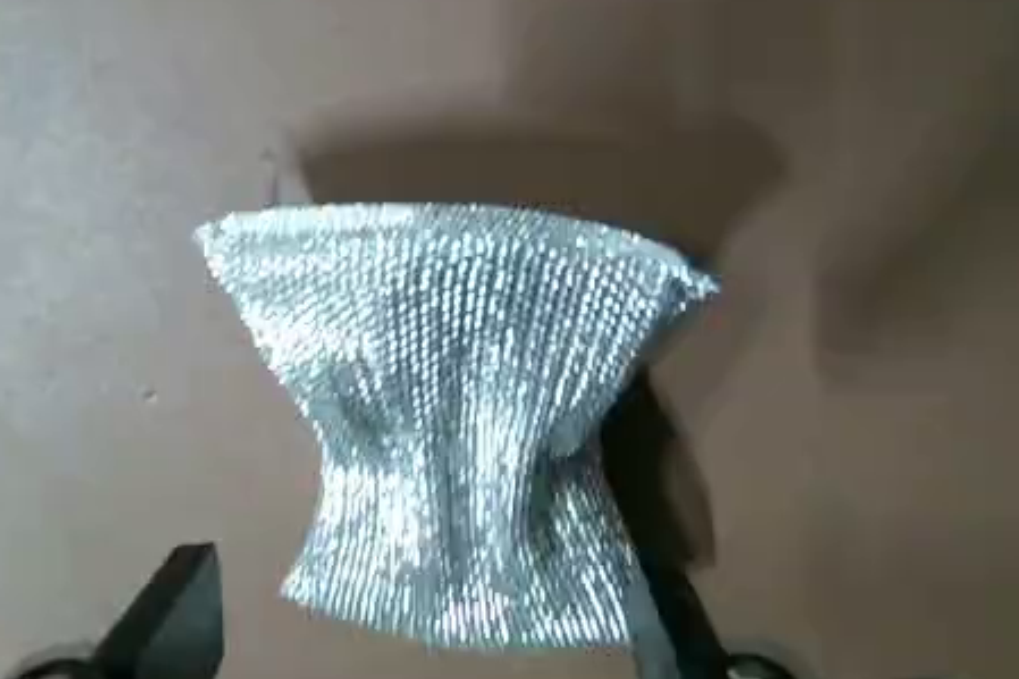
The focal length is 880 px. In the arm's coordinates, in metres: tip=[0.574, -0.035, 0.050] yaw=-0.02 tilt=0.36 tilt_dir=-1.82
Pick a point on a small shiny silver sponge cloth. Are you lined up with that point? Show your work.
Small shiny silver sponge cloth: pixel (455, 346)
Spot straight below the gripper: (444, 491)
Error right in the picture ~ 0.002 m
Error up in the picture ~ 0.035 m
Picture right, in the arm's axes = (cos(yaw), sin(yaw)) = (cos(-0.02), sin(-0.02)) = (1.000, -0.020)
Picture up, in the arm's axes = (-sin(yaw), cos(yaw)) = (0.020, 1.000)
Move = error right * picture right + error up * picture up = 0.002 * (1.000, -0.020) + 0.035 * (0.020, 1.000) = (0.003, 0.035) m
New position = tip + move = (0.574, -0.035) + (0.003, 0.035) = (0.577, 0.000) m
Length of the move = sqrt(0.003**2 + 0.035**2) = 0.035 m
Lined up (within 0.02 m)? 0.035 >= 0.02, so no
